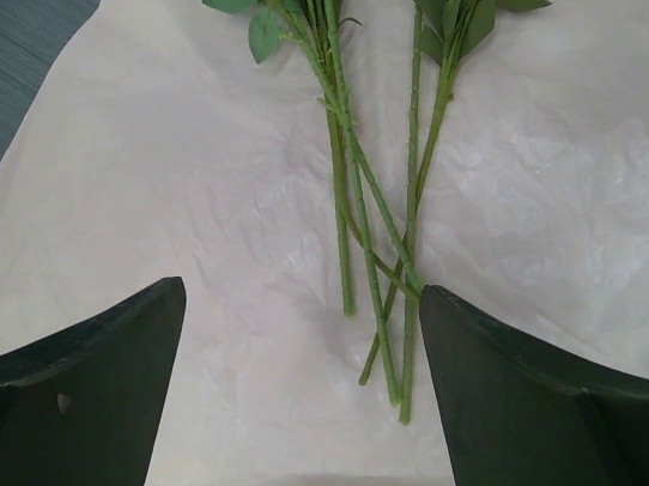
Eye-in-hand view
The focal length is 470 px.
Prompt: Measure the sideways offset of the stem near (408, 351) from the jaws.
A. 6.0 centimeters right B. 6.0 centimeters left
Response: A

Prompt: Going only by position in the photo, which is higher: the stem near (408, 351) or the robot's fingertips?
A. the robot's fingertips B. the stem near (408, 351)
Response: A

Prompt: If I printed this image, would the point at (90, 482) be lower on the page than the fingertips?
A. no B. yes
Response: B

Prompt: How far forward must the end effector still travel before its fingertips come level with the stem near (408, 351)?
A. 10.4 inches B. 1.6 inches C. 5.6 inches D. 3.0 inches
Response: B

